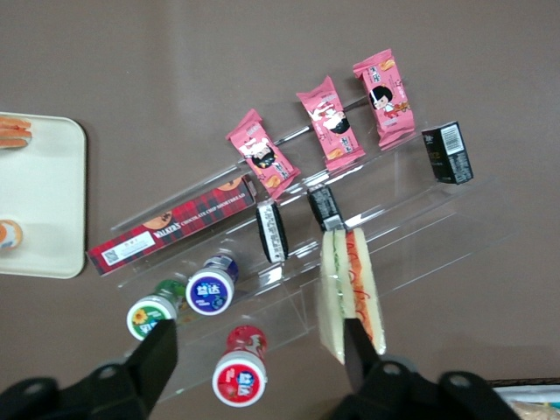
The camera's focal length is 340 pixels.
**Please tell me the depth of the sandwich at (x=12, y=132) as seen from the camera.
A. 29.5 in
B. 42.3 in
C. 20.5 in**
C

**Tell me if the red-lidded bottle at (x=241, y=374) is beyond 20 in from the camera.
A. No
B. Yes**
A

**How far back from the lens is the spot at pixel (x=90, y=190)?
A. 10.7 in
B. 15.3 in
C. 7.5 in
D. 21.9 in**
D

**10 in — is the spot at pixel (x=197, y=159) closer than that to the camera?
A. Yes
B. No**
B

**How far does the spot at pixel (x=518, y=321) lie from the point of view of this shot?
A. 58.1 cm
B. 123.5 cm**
A

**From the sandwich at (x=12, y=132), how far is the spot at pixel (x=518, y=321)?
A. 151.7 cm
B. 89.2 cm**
B

